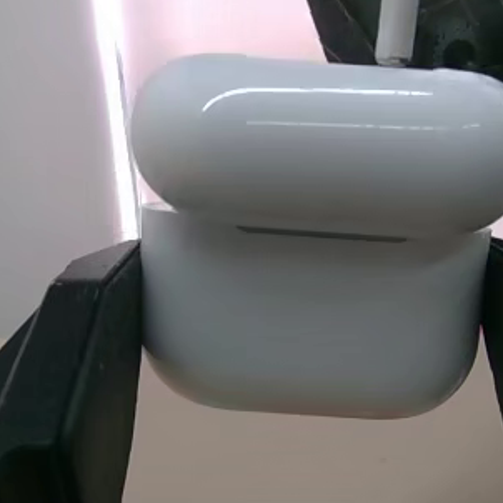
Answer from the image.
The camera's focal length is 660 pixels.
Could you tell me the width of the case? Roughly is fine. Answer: around 5 centimetres
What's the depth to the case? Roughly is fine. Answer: around 9 centimetres
